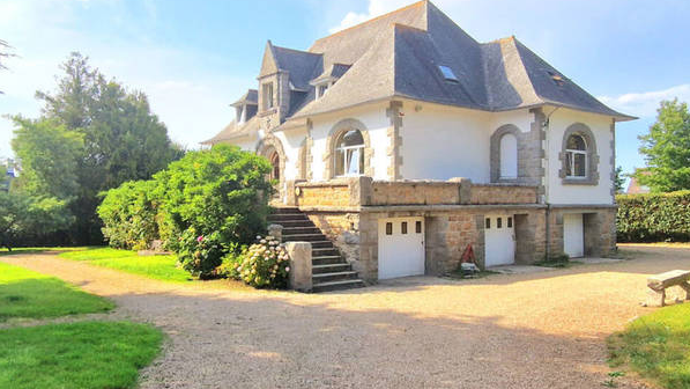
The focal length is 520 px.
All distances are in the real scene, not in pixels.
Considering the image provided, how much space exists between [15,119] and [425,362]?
2555 centimetres

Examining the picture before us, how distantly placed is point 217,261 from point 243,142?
1231 centimetres

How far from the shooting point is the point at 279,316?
327 inches

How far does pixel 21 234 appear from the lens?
74.6ft

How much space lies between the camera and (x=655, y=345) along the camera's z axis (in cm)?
663

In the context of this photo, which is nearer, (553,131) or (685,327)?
(685,327)

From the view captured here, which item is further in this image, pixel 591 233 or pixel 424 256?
pixel 591 233

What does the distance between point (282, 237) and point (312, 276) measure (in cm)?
147

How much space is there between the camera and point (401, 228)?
1317 centimetres

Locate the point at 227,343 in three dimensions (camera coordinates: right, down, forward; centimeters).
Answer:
(-155, 191, 663)

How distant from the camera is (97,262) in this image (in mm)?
15844

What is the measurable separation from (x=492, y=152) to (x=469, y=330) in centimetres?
1177

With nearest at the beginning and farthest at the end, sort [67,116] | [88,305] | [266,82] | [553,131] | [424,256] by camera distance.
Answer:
[88,305] → [424,256] → [553,131] → [266,82] → [67,116]

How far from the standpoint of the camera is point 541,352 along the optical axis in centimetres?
665

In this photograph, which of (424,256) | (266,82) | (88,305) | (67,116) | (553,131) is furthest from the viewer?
(67,116)

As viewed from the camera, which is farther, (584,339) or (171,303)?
(171,303)

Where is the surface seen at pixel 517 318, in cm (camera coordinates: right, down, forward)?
(268, 197, 855)

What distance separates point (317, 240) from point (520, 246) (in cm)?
708

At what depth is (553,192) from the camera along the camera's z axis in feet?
57.1

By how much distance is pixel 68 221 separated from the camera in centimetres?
2349

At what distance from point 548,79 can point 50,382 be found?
60.9 ft

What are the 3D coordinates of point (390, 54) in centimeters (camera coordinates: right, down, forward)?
(140, -462, 1756)

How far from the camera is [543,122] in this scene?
1731 centimetres
